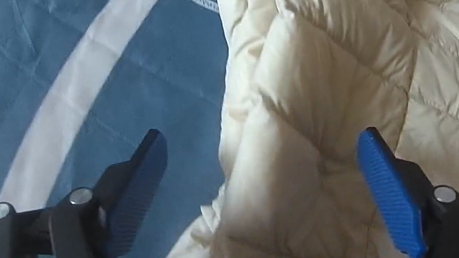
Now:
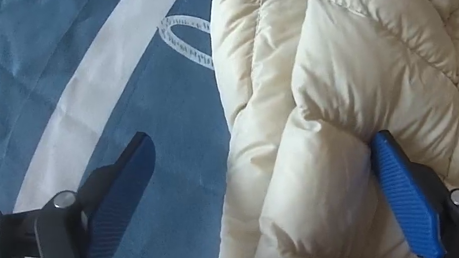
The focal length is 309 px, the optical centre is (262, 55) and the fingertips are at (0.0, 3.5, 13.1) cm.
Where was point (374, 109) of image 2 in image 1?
[341, 15]
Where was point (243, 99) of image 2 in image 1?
[239, 13]
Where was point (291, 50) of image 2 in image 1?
out of view
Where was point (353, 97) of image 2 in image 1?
[321, 2]
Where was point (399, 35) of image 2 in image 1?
out of view
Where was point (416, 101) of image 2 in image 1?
[374, 20]
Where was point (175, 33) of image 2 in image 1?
out of view
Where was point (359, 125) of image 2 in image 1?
[330, 26]
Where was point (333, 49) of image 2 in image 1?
out of view
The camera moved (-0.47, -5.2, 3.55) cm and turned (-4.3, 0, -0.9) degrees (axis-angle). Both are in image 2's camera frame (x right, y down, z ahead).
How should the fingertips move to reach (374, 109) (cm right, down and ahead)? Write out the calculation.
In image 1: (341, 15)
Lens distortion: small
Corrected for the turn = (341, 15) rotated by (4.3, 0, 0.9) degrees = (343, -8)
Shift in y = -8 − 109 = -117 px
Pixels from centre = -8 − 55 = -63 px
Depth = (focal length × move down − pixels from centre × move ahead) ÷ shift = (309 × (-5.2) − (-63) × 3.55) ÷ (-117) = (-1606.8 − (-223.65)) ÷ (-117) = -1383.15 ÷ (-117) = 11.8 cm
Right of the camera ≈ 4.6 cm
Down from the camera ≈ 2.2 cm
Offset = (right, down, depth) − fingertips = (4.6, 2.2, 11.8) − (0.0, 3.5, 13.1) = (4.6, -1.3, -1.3) cm
Would closing now pinch that exact spot? maybe
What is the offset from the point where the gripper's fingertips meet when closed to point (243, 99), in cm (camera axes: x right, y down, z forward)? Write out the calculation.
In image 1: (239, 13)
Lens distortion: small
Corrected for the turn = (239, 13) rotated by (4.3, 0, 0.9) degrees = (240, -11)
Shift in y = -11 − 99 = -110 px
Pixels from centre = -11 − 55 = -66 px
Depth = (focal length × move down − pixels from centre × move ahead) ÷ shift = (309 × (-5.2) − (-66) × 3.55) ÷ (-110) = (-1606.8 − (-234.3)) ÷ (-110) = -1372.5 ÷ (-110) = 12.5 cm
Right of the camera = (x − centre x) × depth ÷ focal length = (243 − 262) × 12.5 ÷ 309 = -0.8 cm
Down from the camera = (y − centre y) × depth ÷ focal length = (99 − 55) × 12.5 ÷ 309 = 1.8 cm
Offset = (right, down, depth) − fingertips = (-0.8, 1.8, 12.5) − (0.0, 3.5, 13.1) = (-0.8, -1.7, -0.6) cm
Would closing now pinch that exact spot? maybe
